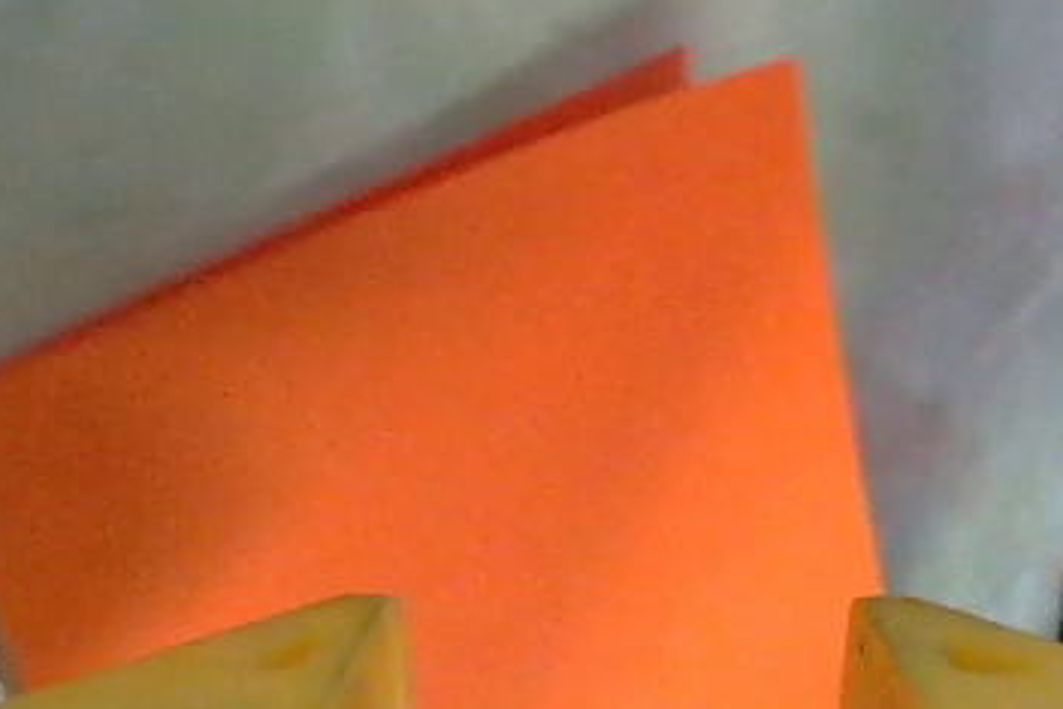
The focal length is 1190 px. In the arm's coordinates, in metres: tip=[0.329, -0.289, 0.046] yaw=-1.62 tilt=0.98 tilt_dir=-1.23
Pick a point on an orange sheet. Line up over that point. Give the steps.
Orange sheet: pixel (526, 399)
Going straight down, the gripper lands at: (349, 477)
Error right in the image ≈ 0.024 m
Error up in the image ≈ 0.002 m
Image right, in the arm's axes = (cos(yaw), sin(yaw)) = (cos(-1.62), sin(-1.62)) = (-0.049, -0.999)
Image up, in the arm's axes = (-sin(yaw), cos(yaw)) = (0.999, -0.049)
Move = error right · image right + error up · image up = 0.024 · (-0.049, -0.999) + 0.002 · (0.999, -0.049) = (0.001, -0.024) m
New position = tip + move = (0.329, -0.289) + (0.001, -0.024) = (0.330, -0.313) m
Distance to move = √(0.001² + (-0.024)²) = 0.024 m
Lined up already (within 0.02 m)? 0.024 ≥ 0.02, so no
